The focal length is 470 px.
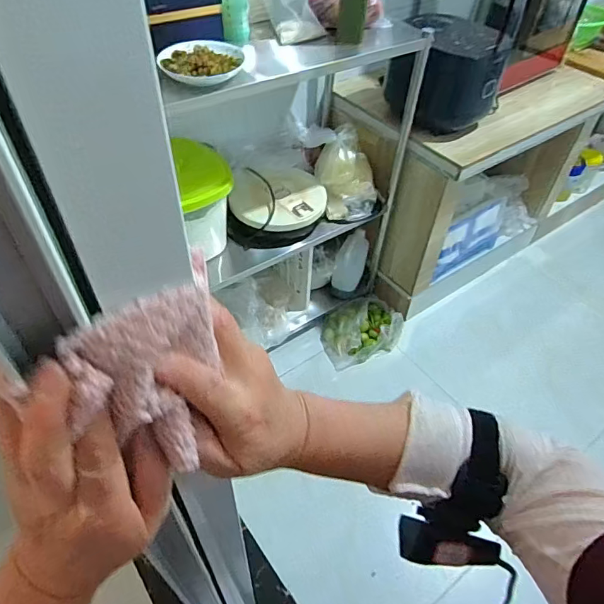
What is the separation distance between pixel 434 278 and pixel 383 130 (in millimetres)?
554

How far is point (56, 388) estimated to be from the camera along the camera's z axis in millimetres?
175

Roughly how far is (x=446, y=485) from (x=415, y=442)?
0.127ft

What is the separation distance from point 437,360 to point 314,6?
1.131 metres

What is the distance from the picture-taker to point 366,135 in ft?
4.970

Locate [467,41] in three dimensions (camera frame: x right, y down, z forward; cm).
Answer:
(44.7, -70.3, 129.3)

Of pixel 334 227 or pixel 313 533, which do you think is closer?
pixel 313 533

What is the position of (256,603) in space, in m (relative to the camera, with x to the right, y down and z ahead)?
(-0.112, 0.738, 1.147)

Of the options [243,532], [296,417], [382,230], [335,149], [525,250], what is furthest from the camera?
[525,250]

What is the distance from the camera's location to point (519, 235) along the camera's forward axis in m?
1.934

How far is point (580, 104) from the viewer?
1.550 m

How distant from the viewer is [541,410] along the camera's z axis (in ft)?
5.064

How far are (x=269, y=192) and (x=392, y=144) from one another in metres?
0.428

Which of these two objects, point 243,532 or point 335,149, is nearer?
point 243,532

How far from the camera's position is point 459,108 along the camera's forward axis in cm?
134.0

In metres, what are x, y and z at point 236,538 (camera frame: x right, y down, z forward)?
(-0.168, 0.608, 1.203)

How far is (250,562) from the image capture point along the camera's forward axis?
3.913ft

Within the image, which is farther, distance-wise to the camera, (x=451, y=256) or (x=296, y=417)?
(x=451, y=256)

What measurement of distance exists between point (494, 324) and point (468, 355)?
0.838 feet

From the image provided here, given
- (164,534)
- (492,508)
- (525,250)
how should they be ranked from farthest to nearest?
(525,250) → (164,534) → (492,508)

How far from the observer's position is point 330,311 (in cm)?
171.5

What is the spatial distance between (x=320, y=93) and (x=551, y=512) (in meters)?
1.485

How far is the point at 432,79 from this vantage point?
1.242 m
